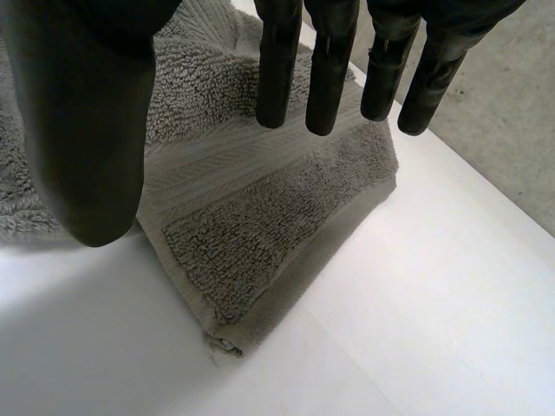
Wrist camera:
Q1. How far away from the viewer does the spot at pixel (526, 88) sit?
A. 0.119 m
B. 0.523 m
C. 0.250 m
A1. B

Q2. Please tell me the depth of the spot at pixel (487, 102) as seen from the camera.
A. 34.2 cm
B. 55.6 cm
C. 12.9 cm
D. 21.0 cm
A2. B

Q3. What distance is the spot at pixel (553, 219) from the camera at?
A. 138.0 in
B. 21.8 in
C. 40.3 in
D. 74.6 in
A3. B

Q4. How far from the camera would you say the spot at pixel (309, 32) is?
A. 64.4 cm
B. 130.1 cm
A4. A

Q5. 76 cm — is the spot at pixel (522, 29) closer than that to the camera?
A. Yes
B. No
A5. A

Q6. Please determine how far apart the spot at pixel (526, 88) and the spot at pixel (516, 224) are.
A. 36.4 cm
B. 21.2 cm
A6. B

